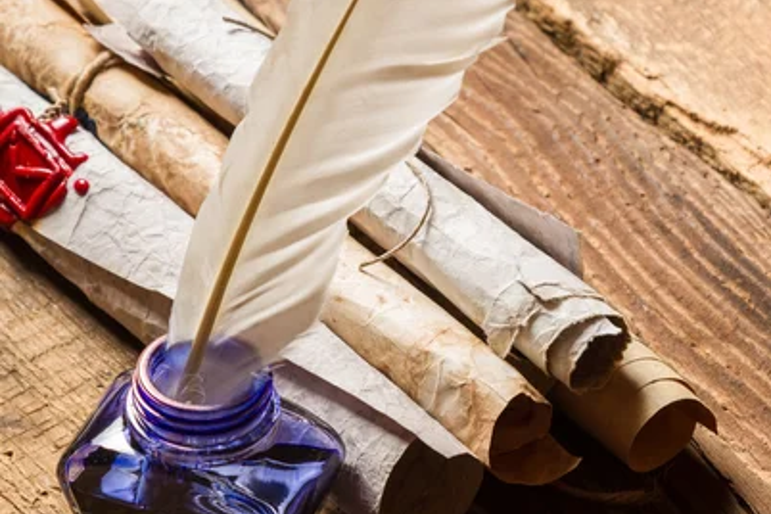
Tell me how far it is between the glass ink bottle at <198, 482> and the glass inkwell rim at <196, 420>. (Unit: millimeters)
17 millimeters.
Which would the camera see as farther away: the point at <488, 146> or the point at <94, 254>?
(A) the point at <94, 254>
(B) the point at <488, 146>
B
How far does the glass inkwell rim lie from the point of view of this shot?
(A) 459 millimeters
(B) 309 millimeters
A
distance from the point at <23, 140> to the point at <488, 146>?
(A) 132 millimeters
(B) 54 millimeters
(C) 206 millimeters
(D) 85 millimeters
A
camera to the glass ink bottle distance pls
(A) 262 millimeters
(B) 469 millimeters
B
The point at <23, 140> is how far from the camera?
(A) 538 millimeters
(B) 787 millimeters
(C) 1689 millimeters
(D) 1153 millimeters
A
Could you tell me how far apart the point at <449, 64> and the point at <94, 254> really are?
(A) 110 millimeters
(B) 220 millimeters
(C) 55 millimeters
A
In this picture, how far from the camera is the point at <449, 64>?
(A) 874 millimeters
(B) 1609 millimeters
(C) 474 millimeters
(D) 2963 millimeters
C
